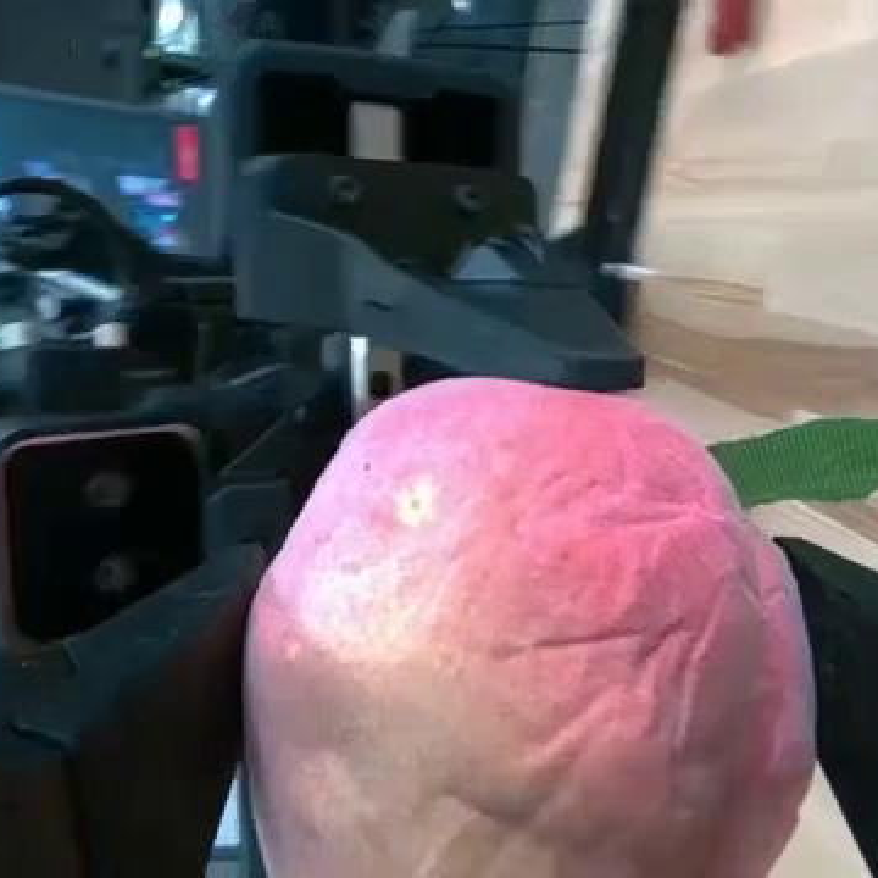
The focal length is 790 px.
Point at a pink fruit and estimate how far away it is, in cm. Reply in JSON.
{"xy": [532, 662], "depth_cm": 7.7}
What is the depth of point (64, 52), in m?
3.036
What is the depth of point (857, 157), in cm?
37.8
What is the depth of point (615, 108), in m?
0.614
